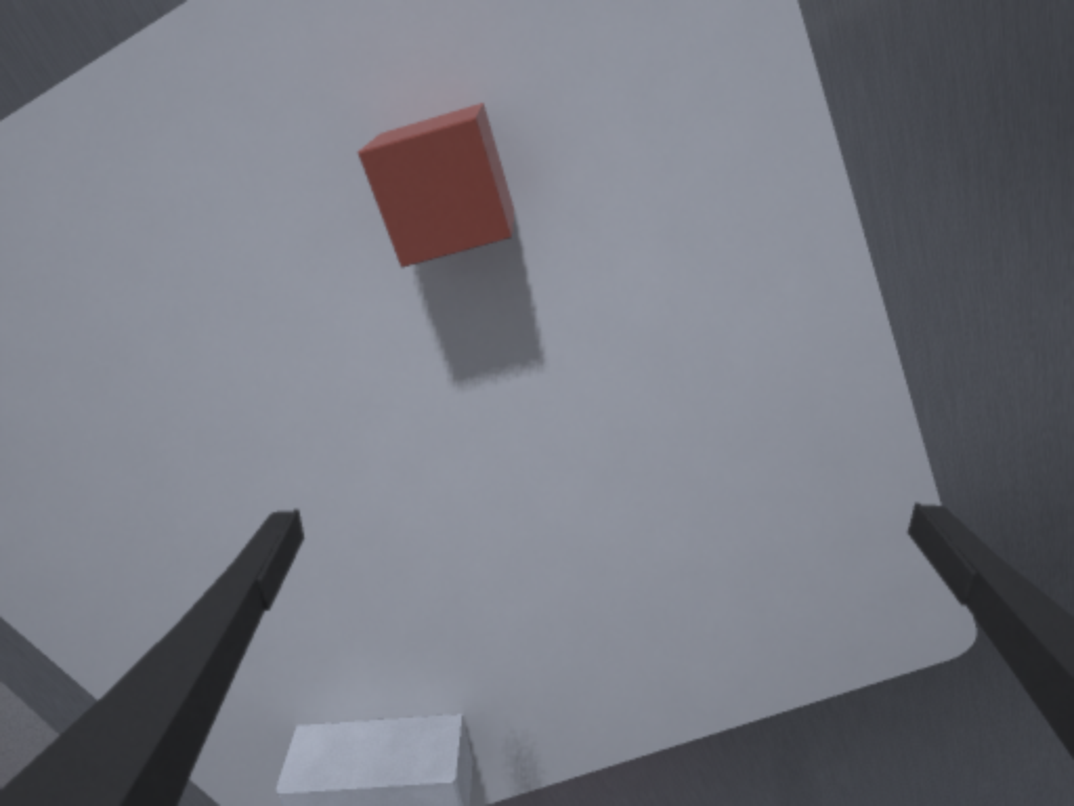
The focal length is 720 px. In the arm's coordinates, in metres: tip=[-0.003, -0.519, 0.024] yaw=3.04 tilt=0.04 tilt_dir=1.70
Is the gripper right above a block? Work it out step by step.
Block: pixel (378, 762)
Going straight down, the gripper lands at: (572, 288)
Gap right in the picture ≈ -0.085 m
Gap up in the picture ≈ -0.206 m
Picture right, in the arm's axes = (cos(yaw), sin(yaw)) = (cos(3.04), sin(3.04)) = (-0.995, 0.101)
Picture up, in the arm's axes = (-sin(yaw), cos(yaw)) = (-0.101, -0.995)
Move = gap right × picture right + gap up × picture up = -0.085 × (-0.995, 0.101) + (-0.206) × (-0.101, -0.995) = (0.105, 0.196) m
Target = tip + move = (-0.003, -0.519) + (0.105, 0.196) = (0.102, -0.323) m
Length of the move = √(0.105² + 0.196²) = 0.222 m
Lined up (within 0.02 m)? 0.222 ≥ 0.02, so no
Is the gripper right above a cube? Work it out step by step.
Cube: pixel (439, 185)
Going straight down, the gripper lands at: (572, 288)
Gap right in the picture ≈ -0.036 m
Gap up in the picture ≈ 0.040 m
Picture right, in the arm's axes = (cos(yaw), sin(yaw)) = (cos(3.04), sin(3.04)) = (-0.995, 0.101)
Picture up, in the arm's axes = (-sin(yaw), cos(yaw)) = (-0.101, -0.995)
Move = gap right × picture right + gap up × picture up = -0.036 × (-0.995, 0.101) + 0.040 × (-0.101, -0.995) = (0.032, -0.043) m
Target = tip + move = (-0.003, -0.519) + (0.032, -0.043) = (0.029, -0.562) m
Length of the move = √(0.032² + (-0.043)²) = 0.054 m
Lined up (within 0.02 m)? 0.054 ≥ 0.02, so no
